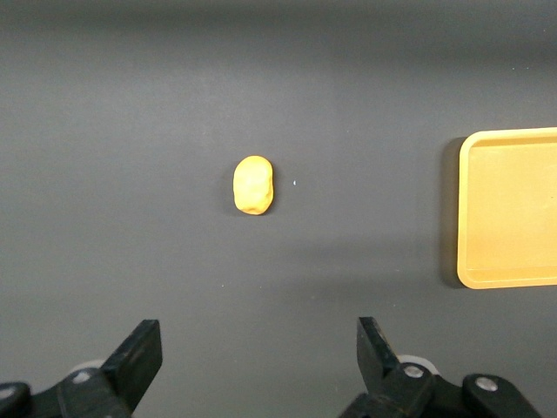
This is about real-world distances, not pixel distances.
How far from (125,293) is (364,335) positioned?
0.567 metres

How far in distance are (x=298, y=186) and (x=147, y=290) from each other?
325 mm

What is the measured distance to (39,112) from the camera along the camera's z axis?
0.555 metres

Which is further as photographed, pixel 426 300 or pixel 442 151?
pixel 426 300

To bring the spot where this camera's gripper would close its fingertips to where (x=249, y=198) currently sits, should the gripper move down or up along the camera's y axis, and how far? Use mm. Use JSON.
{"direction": "up", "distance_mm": 85}

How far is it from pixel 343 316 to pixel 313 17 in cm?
50.8

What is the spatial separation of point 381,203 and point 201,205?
1.014 feet

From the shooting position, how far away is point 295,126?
1.841 ft

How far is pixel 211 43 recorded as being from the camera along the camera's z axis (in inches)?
21.34

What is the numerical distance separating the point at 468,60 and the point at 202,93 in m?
0.440

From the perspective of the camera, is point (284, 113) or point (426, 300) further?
point (426, 300)

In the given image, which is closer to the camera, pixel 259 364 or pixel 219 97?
pixel 219 97

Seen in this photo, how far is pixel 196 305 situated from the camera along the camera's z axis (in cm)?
60.3

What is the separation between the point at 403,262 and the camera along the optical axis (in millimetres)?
594

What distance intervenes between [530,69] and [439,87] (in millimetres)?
150

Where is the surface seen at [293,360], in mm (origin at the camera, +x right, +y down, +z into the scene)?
(23, 271, 619)

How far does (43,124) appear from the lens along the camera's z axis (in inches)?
21.96

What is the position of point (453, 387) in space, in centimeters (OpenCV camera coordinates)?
(5.4, 5.5, 10.5)

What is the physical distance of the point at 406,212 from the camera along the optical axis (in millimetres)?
581

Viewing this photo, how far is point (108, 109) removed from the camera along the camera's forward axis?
555 millimetres

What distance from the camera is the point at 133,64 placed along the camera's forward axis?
546 millimetres

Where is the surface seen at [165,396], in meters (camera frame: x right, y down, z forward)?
(-0.217, 0.345, 0.628)

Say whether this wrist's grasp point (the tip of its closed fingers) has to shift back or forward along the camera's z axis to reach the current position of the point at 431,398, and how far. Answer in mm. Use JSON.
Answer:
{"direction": "back", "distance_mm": 67}

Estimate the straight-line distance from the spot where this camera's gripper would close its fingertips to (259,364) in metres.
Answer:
0.505

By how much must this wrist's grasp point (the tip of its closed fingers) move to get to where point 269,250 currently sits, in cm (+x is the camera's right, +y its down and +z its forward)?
(-1.0, 0.3, 42.6)
